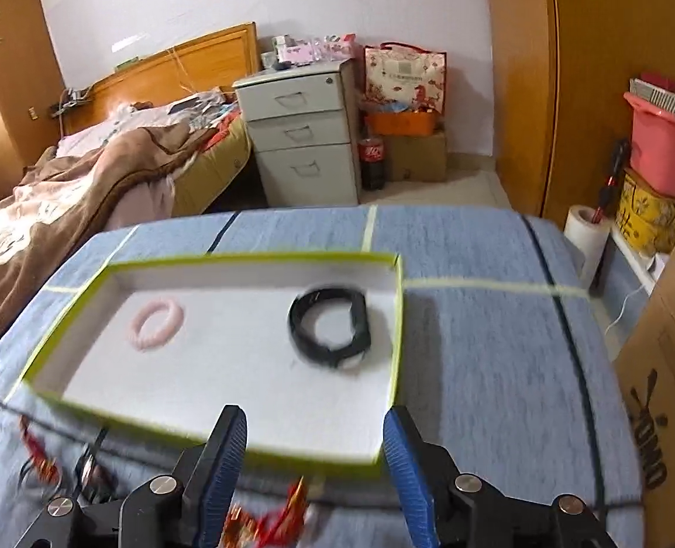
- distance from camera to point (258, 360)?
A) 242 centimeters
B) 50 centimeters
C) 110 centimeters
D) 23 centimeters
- D
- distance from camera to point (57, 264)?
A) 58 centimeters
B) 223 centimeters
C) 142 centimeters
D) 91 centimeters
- A
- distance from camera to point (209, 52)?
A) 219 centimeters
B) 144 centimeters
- B
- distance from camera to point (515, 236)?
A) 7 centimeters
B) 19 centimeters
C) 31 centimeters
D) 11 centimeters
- C
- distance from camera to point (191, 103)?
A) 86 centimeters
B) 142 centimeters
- B
